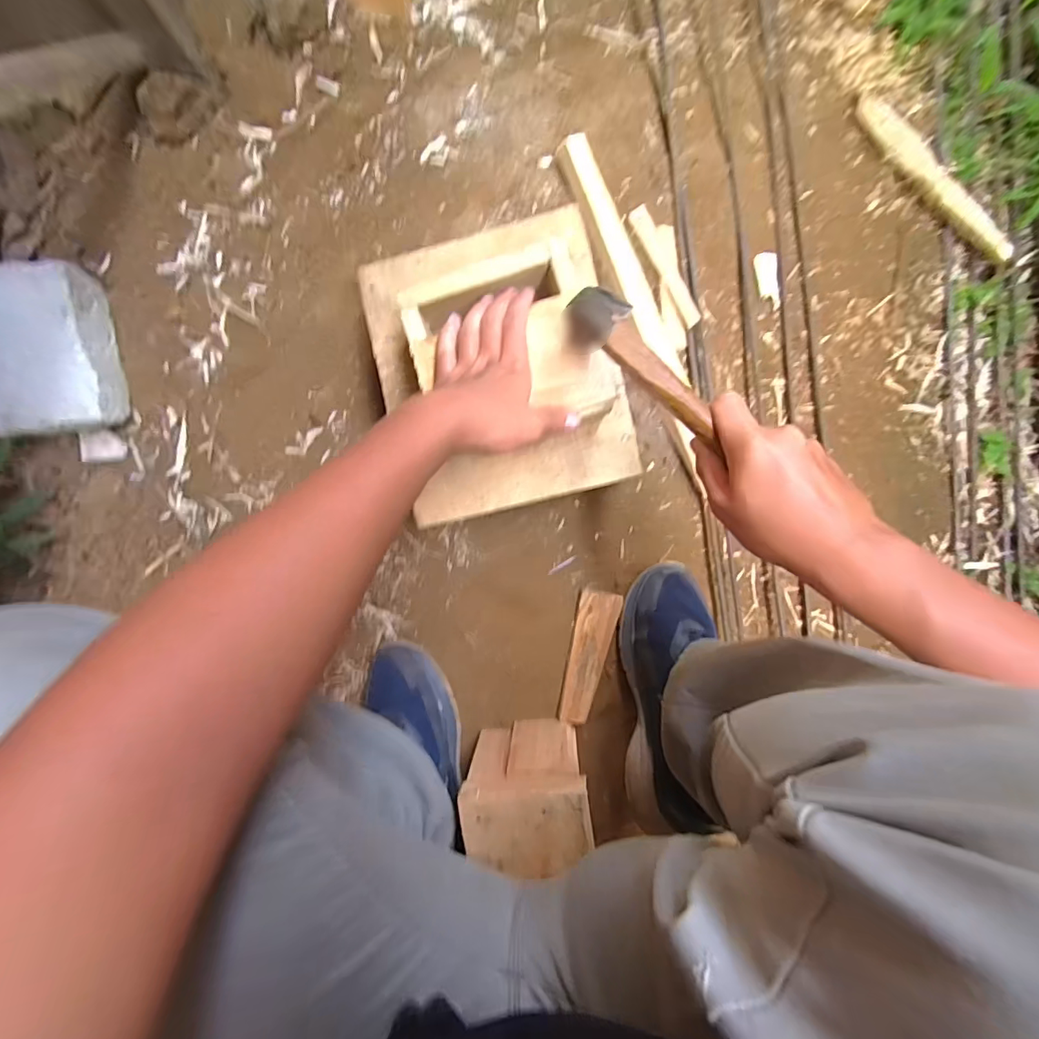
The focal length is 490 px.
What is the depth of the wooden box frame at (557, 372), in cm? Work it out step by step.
Edges: (464, 236), (531, 505)
Physical span ~ 25.6 cm
Span in pixels = sqrt((531 - 464)**2 + (505 - 236)**2) = 277 px
Distance from the camera = focal length * physical span / span in pixels = 490 * 25.6 / 277 = 45.3 cm
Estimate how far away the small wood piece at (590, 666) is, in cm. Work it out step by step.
Edges: (602, 590), (568, 725)
Physical span ~ 16.3 cm
Span in pixels = sqrt((602 - 568)**2 + (725 - 590)**2) = 139 px
Distance from the camera = focal length * physical span / span in pixels = 490 * 16.3 / 139 = 57.5 cm
